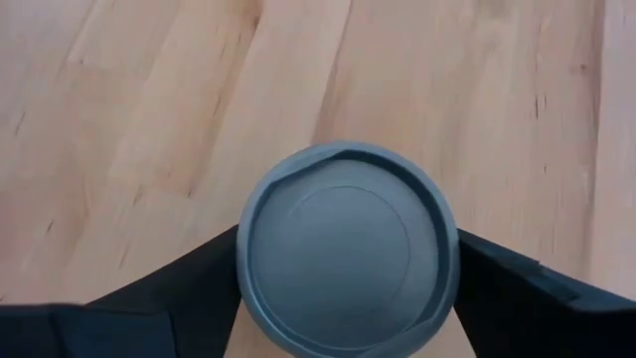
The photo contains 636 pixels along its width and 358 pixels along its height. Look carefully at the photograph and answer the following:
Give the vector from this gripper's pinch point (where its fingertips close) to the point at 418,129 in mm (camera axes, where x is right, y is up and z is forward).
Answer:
(41, 44, 52)

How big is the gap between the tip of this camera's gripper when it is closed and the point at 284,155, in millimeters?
63

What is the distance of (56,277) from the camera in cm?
14.3

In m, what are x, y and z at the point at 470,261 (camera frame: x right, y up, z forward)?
(0.042, -0.021, 0.087)

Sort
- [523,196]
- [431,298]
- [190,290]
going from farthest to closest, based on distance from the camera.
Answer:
[523,196] → [431,298] → [190,290]

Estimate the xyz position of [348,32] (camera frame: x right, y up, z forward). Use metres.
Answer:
(0.018, 0.081, 0.175)

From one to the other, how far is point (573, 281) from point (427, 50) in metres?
0.14

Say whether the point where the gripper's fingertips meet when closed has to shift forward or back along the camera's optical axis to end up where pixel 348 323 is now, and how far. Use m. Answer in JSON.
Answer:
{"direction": "back", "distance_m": 0.018}

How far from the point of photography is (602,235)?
14.9 centimetres

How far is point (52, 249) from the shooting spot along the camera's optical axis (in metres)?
0.15

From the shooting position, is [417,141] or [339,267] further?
[417,141]

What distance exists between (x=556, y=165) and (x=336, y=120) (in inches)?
4.36

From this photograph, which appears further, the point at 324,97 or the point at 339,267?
the point at 324,97

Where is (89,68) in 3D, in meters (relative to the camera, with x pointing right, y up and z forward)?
(-0.118, 0.060, 0.168)

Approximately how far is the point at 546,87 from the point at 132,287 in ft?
0.66

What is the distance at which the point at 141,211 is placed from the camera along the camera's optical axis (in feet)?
0.49

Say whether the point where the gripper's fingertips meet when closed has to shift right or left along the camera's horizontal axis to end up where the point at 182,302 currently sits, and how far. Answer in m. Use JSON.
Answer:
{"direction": "left", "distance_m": 0.036}

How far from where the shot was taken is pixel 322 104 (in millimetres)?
164

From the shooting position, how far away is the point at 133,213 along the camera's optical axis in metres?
0.15

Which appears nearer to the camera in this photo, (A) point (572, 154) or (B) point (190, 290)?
(B) point (190, 290)

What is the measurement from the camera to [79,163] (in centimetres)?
15.6

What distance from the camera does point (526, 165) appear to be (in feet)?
0.52

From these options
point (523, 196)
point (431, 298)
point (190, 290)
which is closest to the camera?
point (190, 290)

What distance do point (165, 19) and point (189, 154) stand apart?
8.1 centimetres

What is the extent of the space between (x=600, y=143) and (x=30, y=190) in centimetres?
28.0

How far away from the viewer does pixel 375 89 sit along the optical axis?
0.17 meters

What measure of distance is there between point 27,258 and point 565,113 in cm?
26.9
